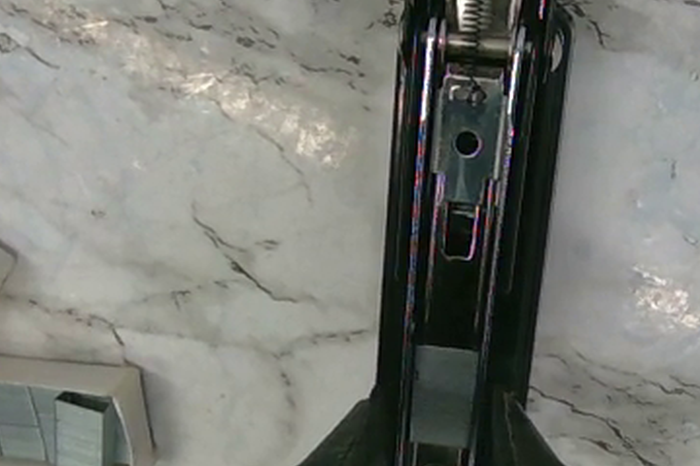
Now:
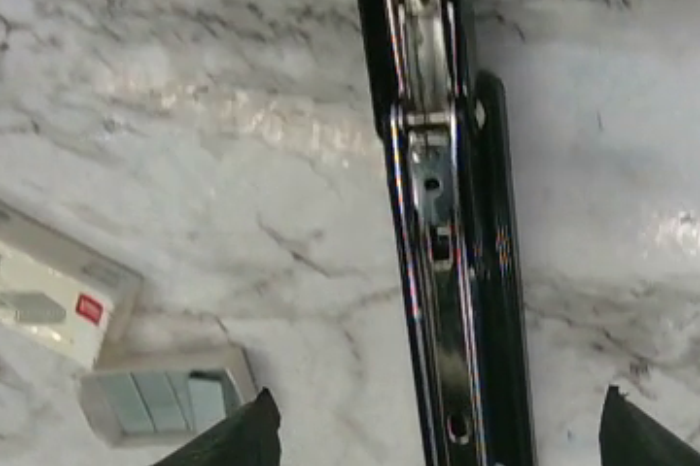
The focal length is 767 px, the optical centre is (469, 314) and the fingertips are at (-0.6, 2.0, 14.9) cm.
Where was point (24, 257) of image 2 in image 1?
out of view
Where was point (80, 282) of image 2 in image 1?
out of view
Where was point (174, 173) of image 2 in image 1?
[85, 126]
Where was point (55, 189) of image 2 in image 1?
out of view
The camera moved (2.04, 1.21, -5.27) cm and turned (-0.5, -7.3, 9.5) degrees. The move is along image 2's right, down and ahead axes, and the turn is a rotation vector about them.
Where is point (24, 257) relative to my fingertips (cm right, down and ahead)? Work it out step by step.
In image 1: out of view, so can't triangulate
Estimated depth ≈ 22.6 cm
Right of the camera ≈ -13.3 cm
Down from the camera ≈ -1.7 cm
From the fingertips = (right, down, depth) − fingertips = (-13.3, -1.7, 22.6) − (-0.6, 2.0, 14.9) = (-12.7, -3.7, 7.7) cm
Is that point where the fingertips would close? no
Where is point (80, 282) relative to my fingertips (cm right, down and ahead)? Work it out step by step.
In image 1: out of view, so can't triangulate
Estimated depth ≈ 22.7 cm
Right of the camera = (x − centre x) × depth ÷ focal length = (80 − 469) × 22.7 ÷ 767 = -11.5 cm
Down from the camera = (y − centre y) × depth ÷ focal length = (282 − 314) × 22.7 ÷ 767 = -0.9 cm
From the fingertips = (right, down, depth) − fingertips = (-11.5, -0.9, 22.7) − (-0.6, 2.0, 14.9) = (-10.9, -2.9, 7.8) cm
Is that point where the fingertips would close? no
